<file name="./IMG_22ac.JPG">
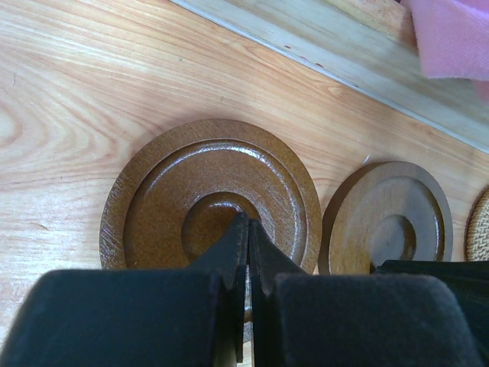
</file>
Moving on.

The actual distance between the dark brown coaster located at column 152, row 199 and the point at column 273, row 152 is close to 6.2 centimeters.
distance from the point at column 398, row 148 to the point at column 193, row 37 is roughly 14.8 centimeters
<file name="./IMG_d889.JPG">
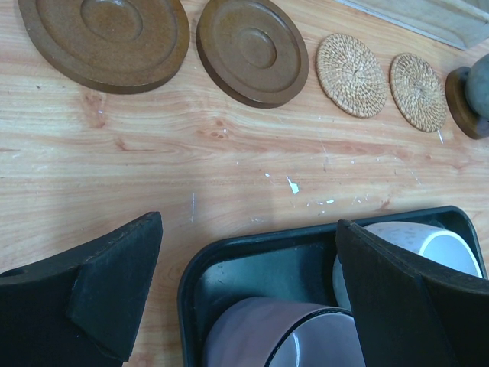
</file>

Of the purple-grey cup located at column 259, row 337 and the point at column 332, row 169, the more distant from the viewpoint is the point at column 332, row 169.
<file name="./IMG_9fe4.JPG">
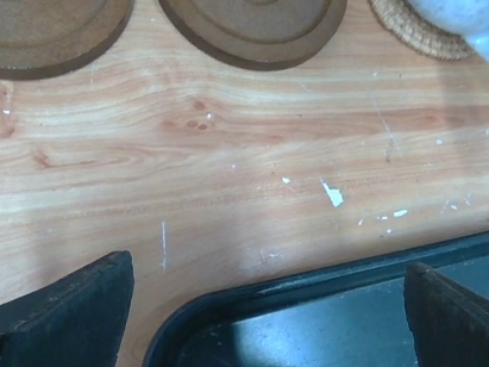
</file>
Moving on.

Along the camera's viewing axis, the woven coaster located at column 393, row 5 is 28.2 centimeters out.
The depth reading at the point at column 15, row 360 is 8.2 centimeters.
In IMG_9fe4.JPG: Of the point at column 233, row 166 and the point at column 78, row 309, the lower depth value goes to the point at column 78, row 309.
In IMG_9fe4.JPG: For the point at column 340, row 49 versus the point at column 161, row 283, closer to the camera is the point at column 161, row 283.
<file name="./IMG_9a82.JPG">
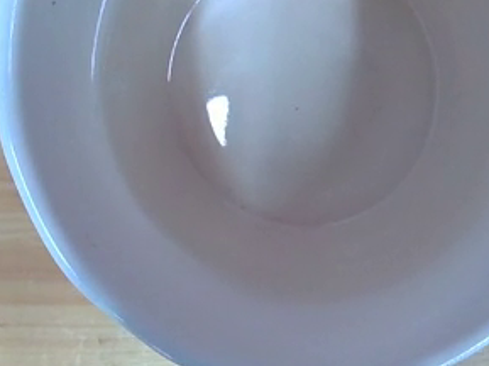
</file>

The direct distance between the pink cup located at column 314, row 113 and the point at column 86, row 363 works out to 12.1 centimeters.
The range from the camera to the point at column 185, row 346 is 10.0 centimeters.
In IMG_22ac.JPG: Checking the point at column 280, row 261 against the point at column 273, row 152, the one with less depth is the point at column 280, row 261.
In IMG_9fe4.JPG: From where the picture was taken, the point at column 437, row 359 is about 11.3 centimeters away.
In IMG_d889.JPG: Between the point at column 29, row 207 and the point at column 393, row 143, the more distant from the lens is the point at column 393, row 143.
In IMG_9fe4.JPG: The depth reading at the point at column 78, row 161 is 21.7 centimeters.
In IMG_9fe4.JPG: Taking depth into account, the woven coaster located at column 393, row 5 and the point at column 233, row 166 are 14.4 centimeters apart.
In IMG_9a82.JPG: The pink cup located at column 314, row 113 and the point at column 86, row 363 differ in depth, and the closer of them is the pink cup located at column 314, row 113.
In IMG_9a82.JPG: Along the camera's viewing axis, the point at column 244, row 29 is 13.8 centimeters out.
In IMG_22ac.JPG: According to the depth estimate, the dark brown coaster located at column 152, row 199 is 12.9 centimeters from the camera.
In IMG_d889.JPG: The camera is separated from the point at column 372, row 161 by 31.8 centimeters.
